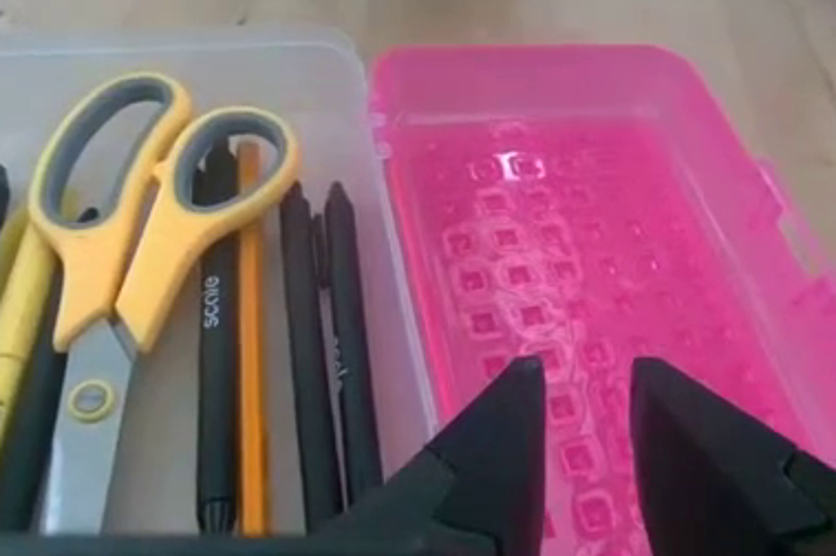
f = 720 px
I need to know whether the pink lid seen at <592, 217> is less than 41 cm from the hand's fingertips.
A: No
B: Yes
B
